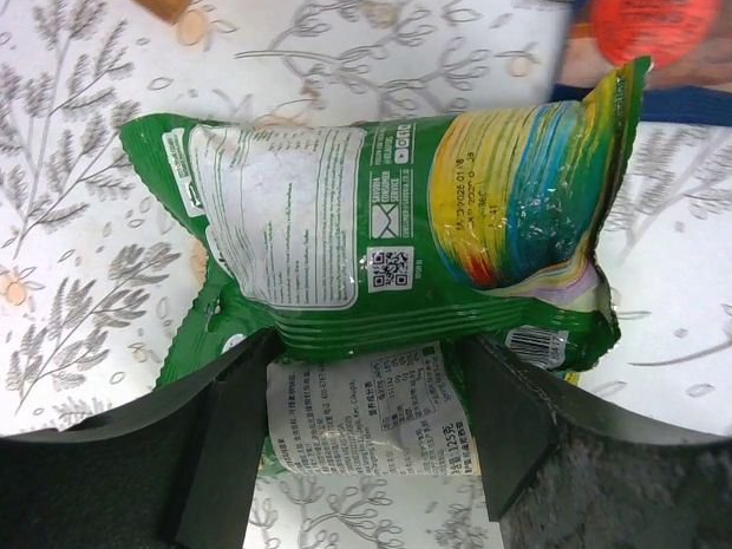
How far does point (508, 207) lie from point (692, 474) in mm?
83

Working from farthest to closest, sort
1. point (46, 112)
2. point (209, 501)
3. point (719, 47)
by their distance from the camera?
1. point (46, 112)
2. point (719, 47)
3. point (209, 501)

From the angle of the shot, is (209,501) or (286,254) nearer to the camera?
(209,501)

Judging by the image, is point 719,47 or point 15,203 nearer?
point 719,47

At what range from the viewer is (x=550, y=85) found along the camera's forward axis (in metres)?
0.149

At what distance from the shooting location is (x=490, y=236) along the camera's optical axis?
0.122 metres

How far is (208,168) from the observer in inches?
5.56

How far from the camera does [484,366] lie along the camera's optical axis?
11.8 cm

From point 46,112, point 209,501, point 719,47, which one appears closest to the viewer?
point 209,501

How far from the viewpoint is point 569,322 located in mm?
127

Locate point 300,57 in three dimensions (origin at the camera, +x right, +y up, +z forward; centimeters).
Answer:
(-2.4, 7.8, 16.7)

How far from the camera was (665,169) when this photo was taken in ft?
0.465

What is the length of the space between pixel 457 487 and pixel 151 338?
0.444 feet

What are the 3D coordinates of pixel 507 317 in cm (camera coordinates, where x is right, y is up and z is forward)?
(4.0, -1.2, 13.0)

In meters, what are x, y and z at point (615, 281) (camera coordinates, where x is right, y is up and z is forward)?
(0.081, -0.002, 0.148)

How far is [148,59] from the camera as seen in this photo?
0.181 metres

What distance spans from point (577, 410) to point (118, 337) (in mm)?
183

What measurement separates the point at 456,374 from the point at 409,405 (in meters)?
0.017

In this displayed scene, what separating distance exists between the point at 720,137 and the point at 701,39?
0.031 meters

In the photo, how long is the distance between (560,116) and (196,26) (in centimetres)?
13.7

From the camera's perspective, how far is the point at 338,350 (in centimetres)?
13.6

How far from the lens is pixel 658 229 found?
14.4cm
